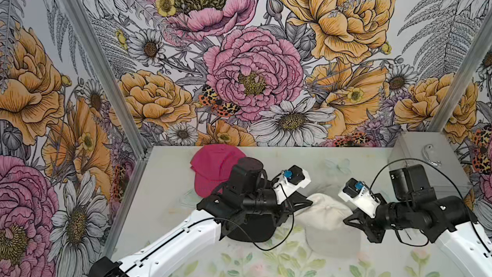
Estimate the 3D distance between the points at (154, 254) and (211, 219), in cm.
12.0
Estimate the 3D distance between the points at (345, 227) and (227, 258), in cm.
39.6
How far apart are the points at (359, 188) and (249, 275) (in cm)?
45.4
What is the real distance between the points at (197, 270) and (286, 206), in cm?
42.3
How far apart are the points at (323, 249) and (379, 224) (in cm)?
32.3
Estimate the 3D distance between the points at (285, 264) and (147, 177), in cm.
63.5
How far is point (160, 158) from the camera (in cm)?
121.8
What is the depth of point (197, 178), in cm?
114.6
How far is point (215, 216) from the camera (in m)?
0.566
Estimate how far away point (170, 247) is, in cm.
49.6
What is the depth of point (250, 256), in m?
0.941
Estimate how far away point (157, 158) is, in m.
1.221
